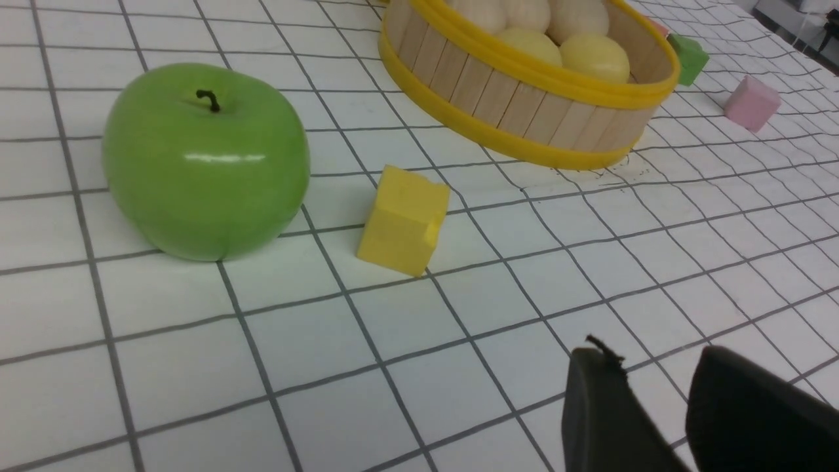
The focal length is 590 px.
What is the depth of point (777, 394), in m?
0.097
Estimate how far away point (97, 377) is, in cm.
20.5
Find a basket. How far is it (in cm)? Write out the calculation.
Position in the image: (558, 118)
Edge pixels: (398, 84), (675, 84)
Span in the image = 675 − 398 = 277 px
Physical span ≈ 18.8 cm
Distance = focal length × physical span ÷ span in the image = 590 × 18.8 ÷ 277 = 40.0 cm
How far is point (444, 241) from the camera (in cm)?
31.2
